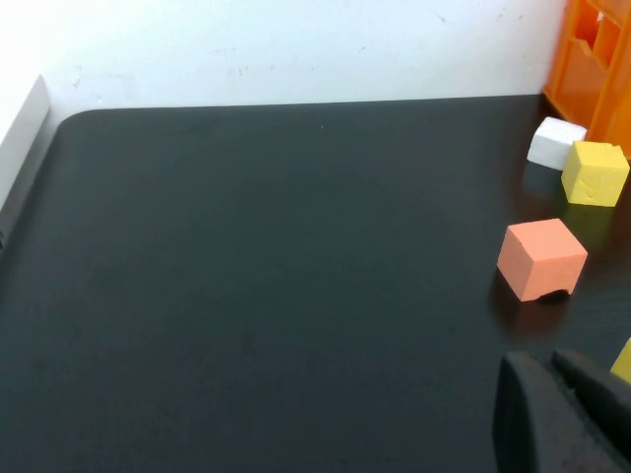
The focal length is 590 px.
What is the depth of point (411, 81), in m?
0.596
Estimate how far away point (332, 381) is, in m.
0.340
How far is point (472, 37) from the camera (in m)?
0.571
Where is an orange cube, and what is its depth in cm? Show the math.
Pixel: (542, 258)
Opposite edges: (498, 266), (586, 251)
Size in the image = sqrt((586 - 498)^2 + (266 - 251)^2) = 89 px
True size ≈ 5.6 cm
Depth = focal length * true size / size in the image = 590 * 5.6 / 89 = 37.1 cm
